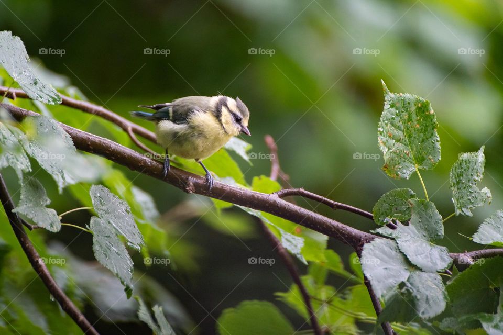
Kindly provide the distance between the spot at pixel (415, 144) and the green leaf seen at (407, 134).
Approximately 0.4 inches.
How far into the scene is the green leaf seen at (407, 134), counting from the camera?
Approximately 23.9 inches.
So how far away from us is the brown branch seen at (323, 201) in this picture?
Approximately 24.9 inches.
